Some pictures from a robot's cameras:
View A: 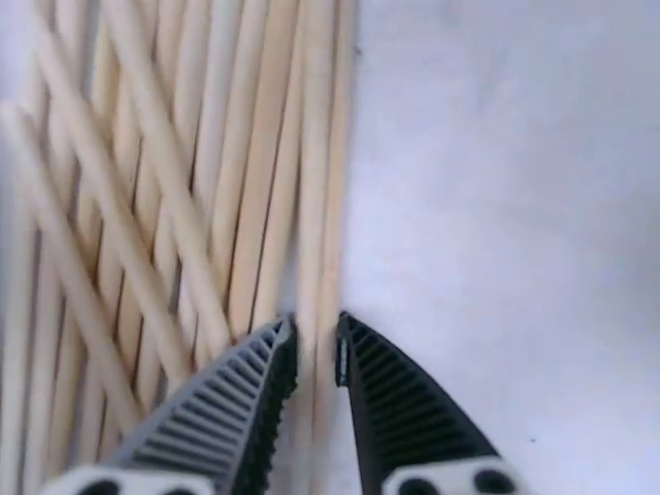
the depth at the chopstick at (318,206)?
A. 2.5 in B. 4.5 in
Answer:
B.
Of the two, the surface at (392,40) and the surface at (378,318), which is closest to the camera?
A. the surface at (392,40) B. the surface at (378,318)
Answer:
A.
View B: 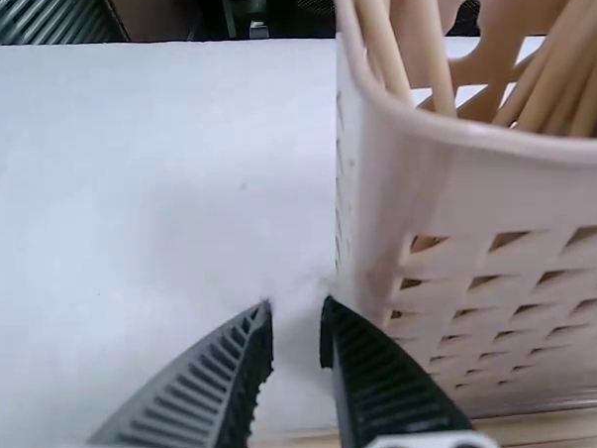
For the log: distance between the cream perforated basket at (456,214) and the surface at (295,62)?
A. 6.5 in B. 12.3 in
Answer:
B.
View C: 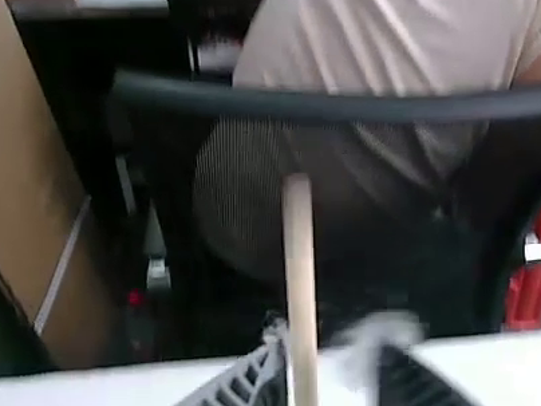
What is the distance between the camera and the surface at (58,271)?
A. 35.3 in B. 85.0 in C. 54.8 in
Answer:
C.
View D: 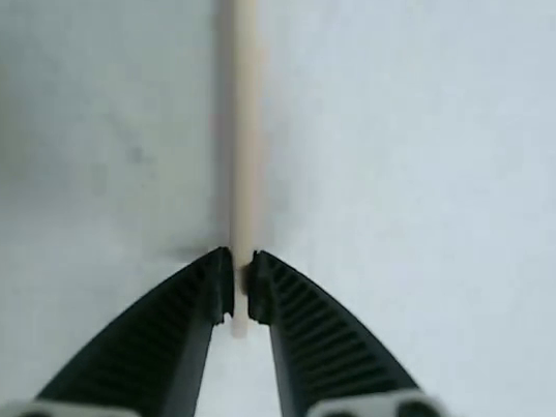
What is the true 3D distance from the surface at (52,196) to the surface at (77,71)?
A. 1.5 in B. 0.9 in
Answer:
A.
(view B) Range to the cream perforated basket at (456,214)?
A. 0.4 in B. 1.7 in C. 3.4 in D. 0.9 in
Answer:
C.
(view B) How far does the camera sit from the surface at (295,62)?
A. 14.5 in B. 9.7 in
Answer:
A.
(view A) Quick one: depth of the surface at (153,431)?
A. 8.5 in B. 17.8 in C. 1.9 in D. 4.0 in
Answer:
D.
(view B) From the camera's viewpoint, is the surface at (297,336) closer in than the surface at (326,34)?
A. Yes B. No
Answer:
A.
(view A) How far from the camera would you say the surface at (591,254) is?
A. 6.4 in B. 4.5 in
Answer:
B.
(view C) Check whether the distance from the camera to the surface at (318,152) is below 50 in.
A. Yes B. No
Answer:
A.
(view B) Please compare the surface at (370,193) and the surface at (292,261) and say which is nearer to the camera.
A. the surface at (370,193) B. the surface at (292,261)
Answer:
A.
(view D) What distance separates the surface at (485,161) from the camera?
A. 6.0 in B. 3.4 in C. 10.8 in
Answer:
A.
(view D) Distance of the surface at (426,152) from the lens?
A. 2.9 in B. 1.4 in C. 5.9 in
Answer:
C.
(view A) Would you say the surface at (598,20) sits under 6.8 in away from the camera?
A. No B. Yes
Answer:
B.
